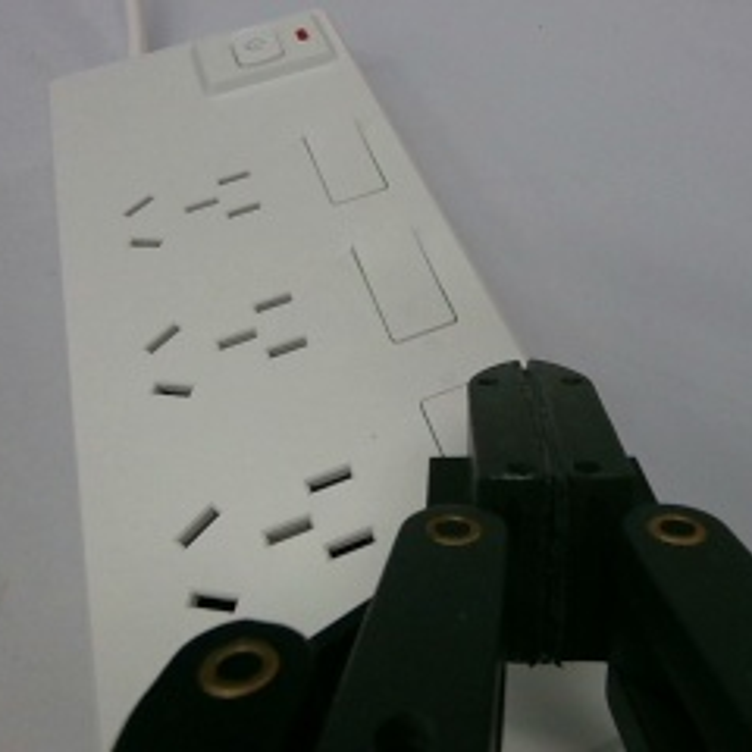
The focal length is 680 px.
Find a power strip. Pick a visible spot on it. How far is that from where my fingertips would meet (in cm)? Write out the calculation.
Where the fingertips would meet: at (518, 428), depth ~ 11.2 cm
Power strip: at (283, 321), depth ~ 13.7 cm
Ahead = object depth - fingertip depth = 13.7 - 11.2 = 2.5 cm
Right of the fingertips ~ -4.5 cm
Down from the fingertips ~ -2.0 cm
Total distance = sqrt(ahead**2 + right**2 + down**2) = sqrt(2.5**2 + (-4.5)**2 + (-2.0)**2) = 5.5 cm
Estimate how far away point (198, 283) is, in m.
0.145
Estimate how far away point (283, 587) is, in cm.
10.8
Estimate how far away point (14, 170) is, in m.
0.211
